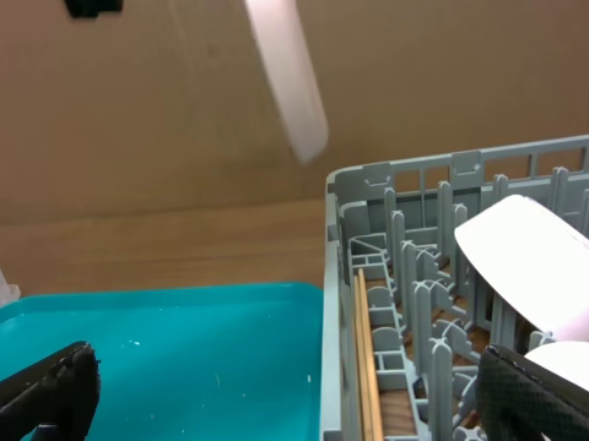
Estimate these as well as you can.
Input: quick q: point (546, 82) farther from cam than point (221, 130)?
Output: no
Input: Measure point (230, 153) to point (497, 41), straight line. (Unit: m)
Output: 0.398 m
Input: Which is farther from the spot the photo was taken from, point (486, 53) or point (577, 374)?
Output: point (486, 53)
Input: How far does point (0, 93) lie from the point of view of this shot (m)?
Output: 0.662 m
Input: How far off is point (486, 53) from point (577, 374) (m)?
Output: 0.471 m
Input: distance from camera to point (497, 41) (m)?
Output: 0.499 m
